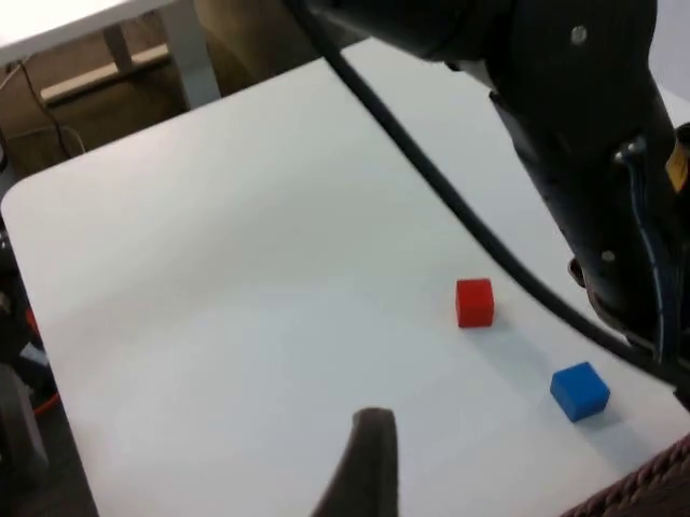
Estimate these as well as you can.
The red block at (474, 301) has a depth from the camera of 21 inches.
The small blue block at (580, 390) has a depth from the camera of 19 inches.
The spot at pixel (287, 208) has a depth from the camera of 27 inches.
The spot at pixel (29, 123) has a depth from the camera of 96 inches.
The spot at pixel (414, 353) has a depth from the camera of 22 inches.
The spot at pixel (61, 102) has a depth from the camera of 99 inches.
